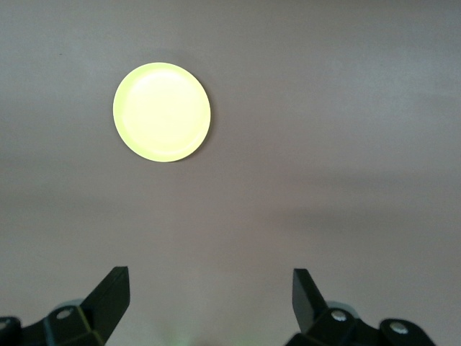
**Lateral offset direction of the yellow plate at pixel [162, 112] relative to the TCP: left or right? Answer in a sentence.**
I'd say left.

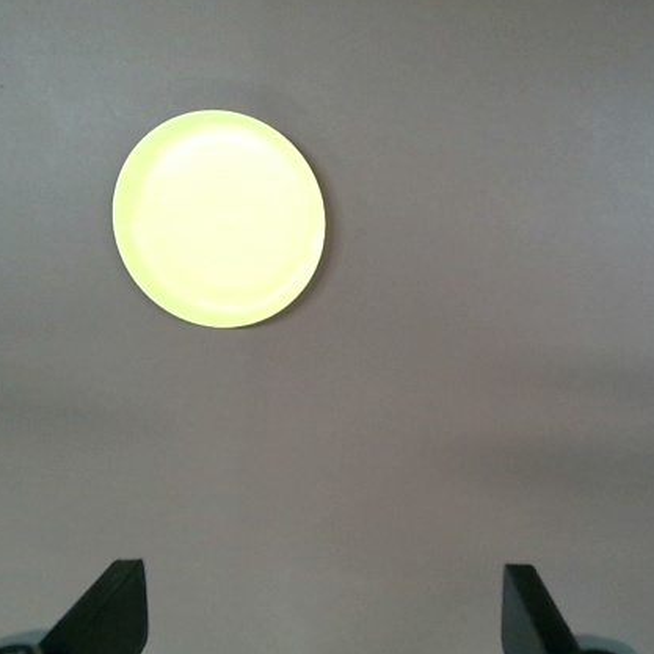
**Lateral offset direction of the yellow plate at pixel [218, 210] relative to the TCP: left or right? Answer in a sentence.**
I'd say left.

